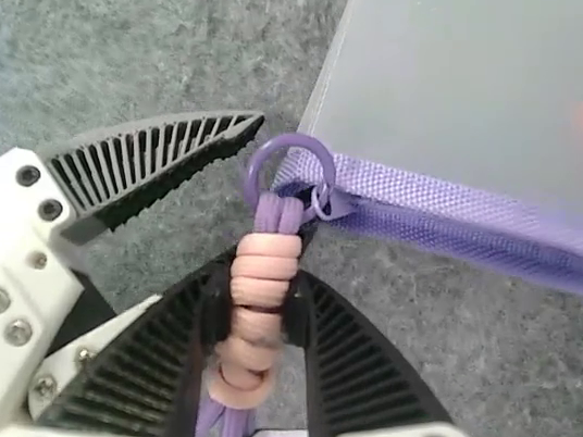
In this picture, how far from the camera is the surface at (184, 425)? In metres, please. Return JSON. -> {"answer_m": 0.088}
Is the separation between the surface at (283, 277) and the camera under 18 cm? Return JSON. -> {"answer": true}
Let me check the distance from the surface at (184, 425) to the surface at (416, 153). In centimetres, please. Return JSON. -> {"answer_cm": 19.4}
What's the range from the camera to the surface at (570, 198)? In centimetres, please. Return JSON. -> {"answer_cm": 24.8}
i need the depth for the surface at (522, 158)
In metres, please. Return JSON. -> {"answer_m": 0.248}
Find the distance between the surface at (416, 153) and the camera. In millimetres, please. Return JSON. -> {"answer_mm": 250}
